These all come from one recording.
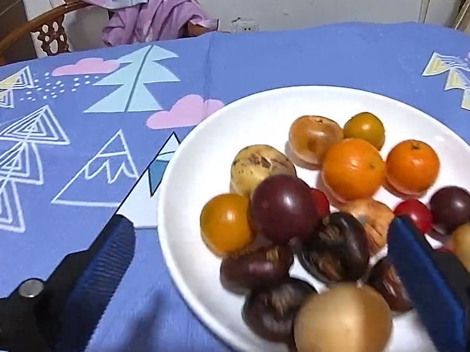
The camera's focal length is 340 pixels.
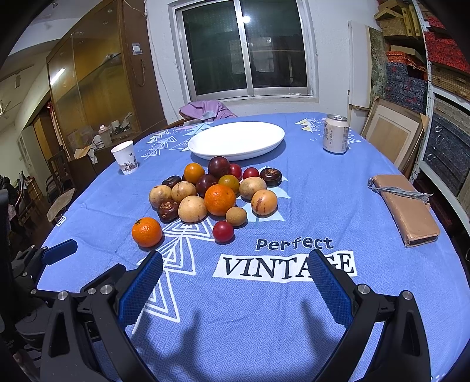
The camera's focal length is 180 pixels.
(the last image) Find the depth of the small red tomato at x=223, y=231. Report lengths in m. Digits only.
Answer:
0.230
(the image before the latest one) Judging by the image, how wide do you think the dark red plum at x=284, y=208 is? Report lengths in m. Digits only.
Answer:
0.040
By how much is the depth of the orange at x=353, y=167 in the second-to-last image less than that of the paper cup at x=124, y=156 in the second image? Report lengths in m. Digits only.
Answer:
0.214
